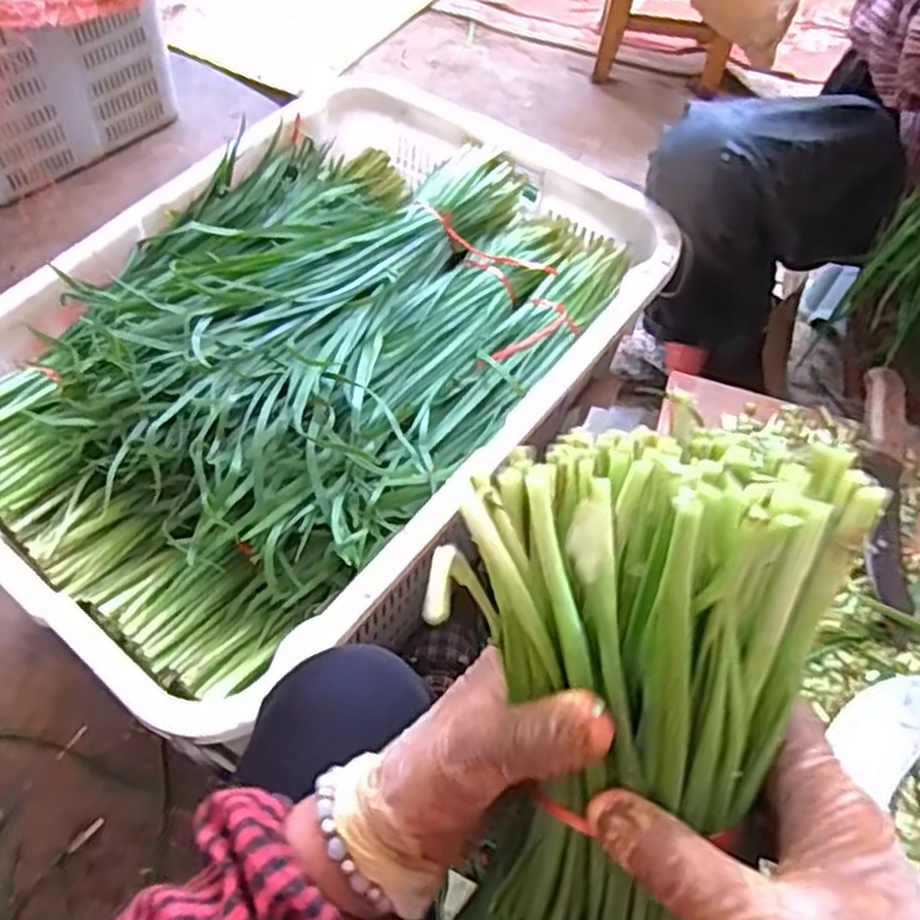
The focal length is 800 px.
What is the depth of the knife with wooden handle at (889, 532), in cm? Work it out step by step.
Endpoints: (883, 366), (890, 608)
True size ~ 20.7 cm
Apparent size = sqrt((890 - 883)**2 + (608 - 366)**2) = 242 px
Distance from the camera = focal length * true size / apparent size = 800 * 20.7 / 242 = 68.4 cm
